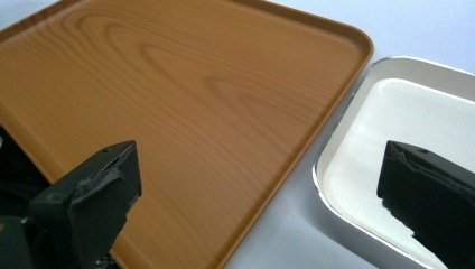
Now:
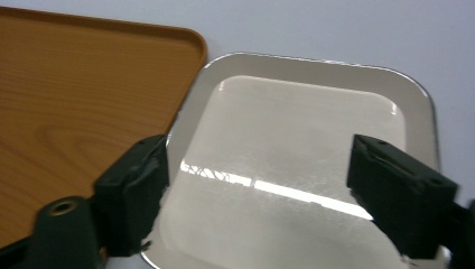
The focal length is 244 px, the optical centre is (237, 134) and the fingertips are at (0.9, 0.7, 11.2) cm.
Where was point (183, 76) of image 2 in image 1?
[342, 67]
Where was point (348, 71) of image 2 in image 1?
out of view
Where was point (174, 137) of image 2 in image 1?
[345, 114]
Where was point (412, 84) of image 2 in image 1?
out of view
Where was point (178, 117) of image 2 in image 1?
[349, 102]
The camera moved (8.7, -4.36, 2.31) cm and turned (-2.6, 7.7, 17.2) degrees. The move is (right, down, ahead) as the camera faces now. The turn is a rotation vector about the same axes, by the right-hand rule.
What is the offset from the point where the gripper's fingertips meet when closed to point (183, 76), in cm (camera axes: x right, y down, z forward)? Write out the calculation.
Match in image 1: (342, 67)
Lens distortion: small
With the camera's turn undone = (342, 67) rotated by (2.6, -7.7, -17.2) degrees = (282, 35)
Shift in x = 282 - 183 = 99 px
Pixels from centre = 282 - 237 = 45 px
Depth = (focal length * move right - pixels from centre * move ahead) / shift = (244 * 8.7 - 45 * 2.31) / 99 = (2122.8 - 103.95) / 99 = 2018.85 / 99 = 20.4 cm
Right of the camera = (x - centre x) * depth / focal length = (183 - 237) * 20.4 / 244 = -4.5 cm
Down from the camera = (y - centre y) * depth / focal length = (76 - 134) * 20.4 / 244 = -4.8 cm
From the fingertips = (right, down, depth) - fingertips = (-4.5, -4.8, 20.4) - (0.9, 0.7, 11.2) = (-5.4, -5.5, 9.2) cm
Would closing now pinch that exact spot? no
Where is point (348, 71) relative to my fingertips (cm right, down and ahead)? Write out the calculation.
Match in image 1: out of view, so can't triangulate
Depth by eye ≈ 16.9 cm
Right of the camera = (x - centre x) * depth / focal length = (348 - 237) * 16.9 / 244 = 7.7 cm
Down from the camera = (y - centre y) * depth / focal length = (71 - 134) * 16.9 / 244 = -4.4 cm
From the fingertips = (right, down, depth) - fingertips = (7.7, -4.4, 16.9) - (0.9, 0.7, 11.2) = (6.8, -5.1, 5.7) cm
Would closing now pinch that exact spot? no
